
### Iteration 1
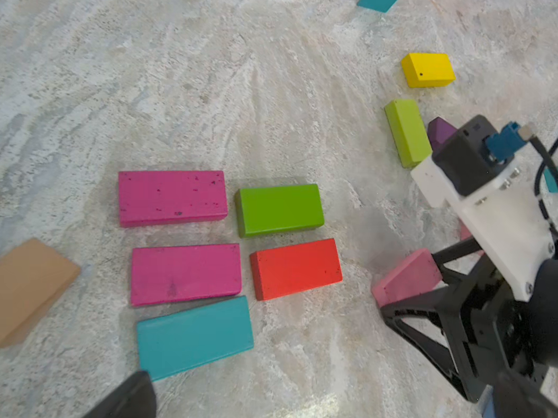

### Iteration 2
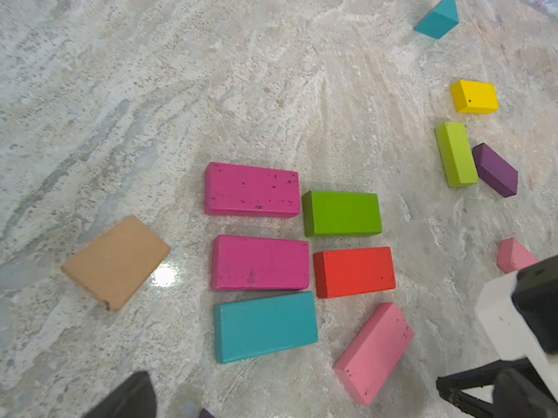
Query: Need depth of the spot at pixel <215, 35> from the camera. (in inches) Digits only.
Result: 10.3
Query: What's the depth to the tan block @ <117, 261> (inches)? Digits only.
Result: 7.2
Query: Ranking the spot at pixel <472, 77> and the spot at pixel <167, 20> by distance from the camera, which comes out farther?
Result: spot at pixel <472, 77>
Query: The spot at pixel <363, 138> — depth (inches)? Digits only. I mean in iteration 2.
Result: 11.7
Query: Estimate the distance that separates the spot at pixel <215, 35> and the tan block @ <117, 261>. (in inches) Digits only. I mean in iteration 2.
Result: 6.5
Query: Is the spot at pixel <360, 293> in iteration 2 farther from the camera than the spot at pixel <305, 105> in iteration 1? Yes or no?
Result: No
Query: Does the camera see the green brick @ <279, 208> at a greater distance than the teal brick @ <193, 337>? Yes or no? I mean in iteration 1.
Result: Yes
